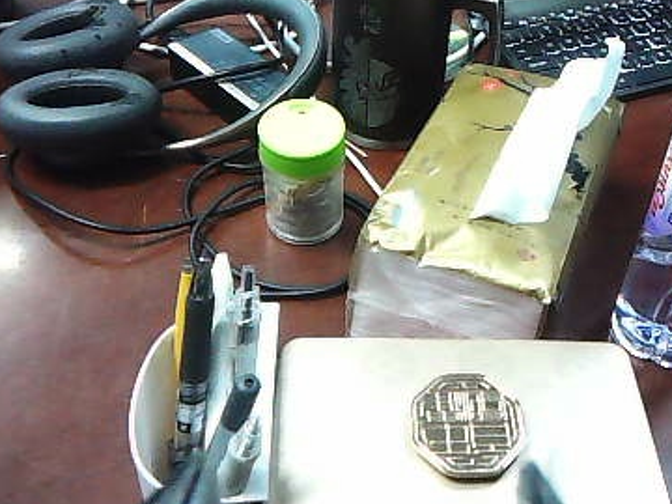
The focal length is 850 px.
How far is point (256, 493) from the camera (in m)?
0.296
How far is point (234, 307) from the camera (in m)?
0.341
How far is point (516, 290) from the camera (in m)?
0.401
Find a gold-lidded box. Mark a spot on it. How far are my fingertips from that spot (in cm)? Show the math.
Where the fingertips would meet: at (360, 477), depth ≈ 9.6 cm
Gold-lidded box: at (467, 439), depth ≈ 32.4 cm
Ahead = object depth − fingertip depth = 32.4 − 9.6 = 22.8 cm
Right of the fingertips ≈ 1.9 cm
Down from the fingertips ≈ 7.4 cm
Total distance = √(ahead² + right² + down²) = √(22.8² + 1.9² + 7.4²) = 24.0 cm
